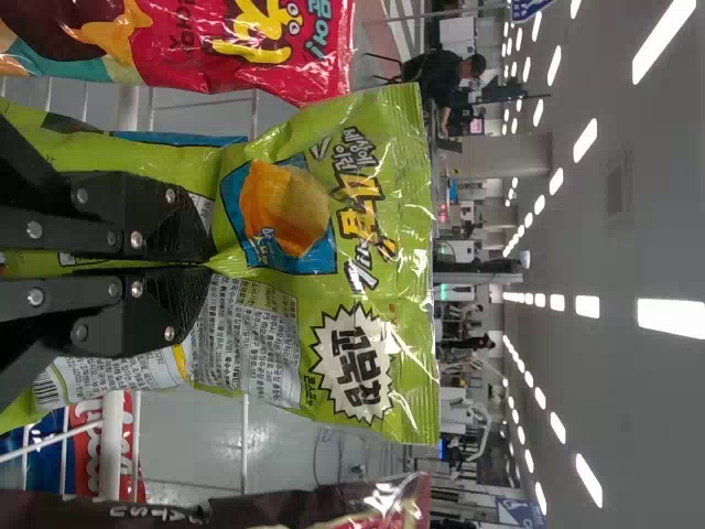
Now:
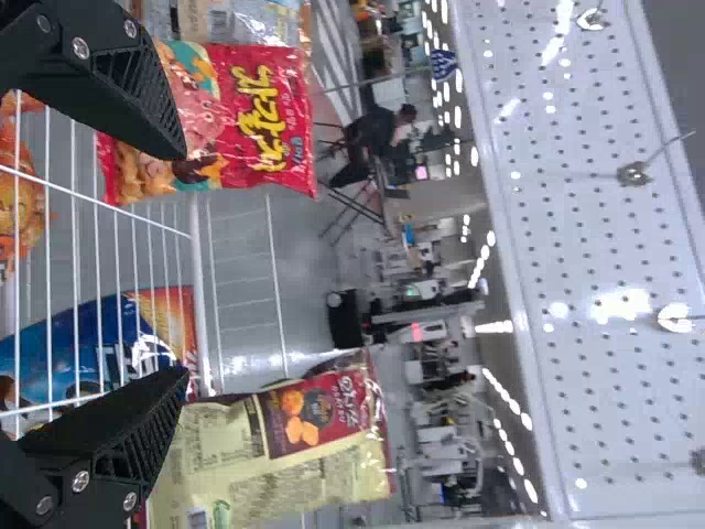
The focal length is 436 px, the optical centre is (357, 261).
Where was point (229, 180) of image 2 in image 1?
[160, 67]
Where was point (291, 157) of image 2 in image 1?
[303, 38]
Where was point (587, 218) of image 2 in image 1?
out of view
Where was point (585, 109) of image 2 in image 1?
out of view
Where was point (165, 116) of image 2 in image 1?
moved
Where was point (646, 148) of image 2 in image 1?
out of view
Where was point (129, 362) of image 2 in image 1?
out of view
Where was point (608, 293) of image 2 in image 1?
out of view
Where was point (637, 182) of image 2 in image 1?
out of view
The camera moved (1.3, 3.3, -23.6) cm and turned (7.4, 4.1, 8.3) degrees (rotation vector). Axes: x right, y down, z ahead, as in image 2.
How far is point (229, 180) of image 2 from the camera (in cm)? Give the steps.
Same point in image 1: (160, 67)
Lens distortion: small
With the camera's turn undone = (160, 67) rotated by (-7.4, -4.1, -8.3) degrees = (109, 157)
Parallax in x = 109 − 229 = -120 px
Pixels from centre = 109 − 357 = -248 px
Depth = (focal length × move right − pixels from centre × move ahead) / parallax = (436 × 1.3 − (-248) × (-23.6)) / (-120) = (566.8 − 5852.8) / (-120) = -5286 / (-120) = 44.0 cm
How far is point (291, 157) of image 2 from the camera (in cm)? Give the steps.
Same point in image 1: (303, 38)
Lens distortion: small
With the camera's turn undone = (303, 38) rotated by (-7.4, -4.1, -8.3) degrees = (248, 114)
Parallax in x = 248 − 291 = -43 px
Pixels from centre = 248 − 357 = -109 px
Depth = (focal length × move right − pixels from centre × move ahead) / parallax = (436 × 1.3 − (-109) × (-23.6)) / (-43) = (566.8 − 2572.4) / (-43) = -2005.6 / (-43) = 46.6 cm
